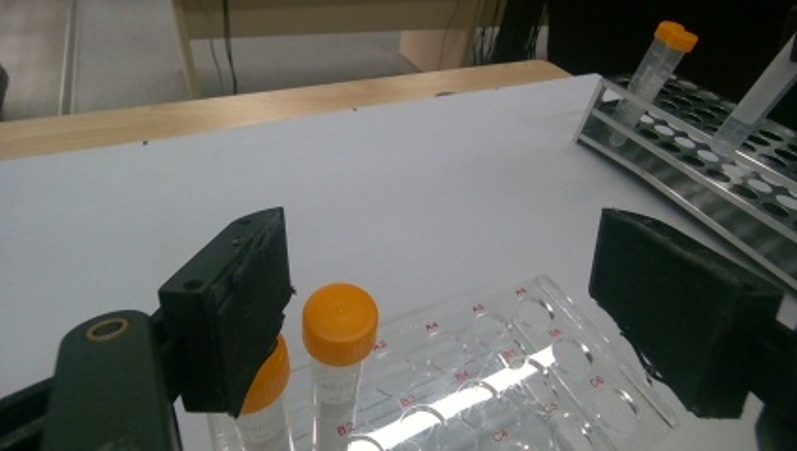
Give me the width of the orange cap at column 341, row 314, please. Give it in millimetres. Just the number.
19
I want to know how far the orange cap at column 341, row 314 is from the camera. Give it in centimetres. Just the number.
11.0
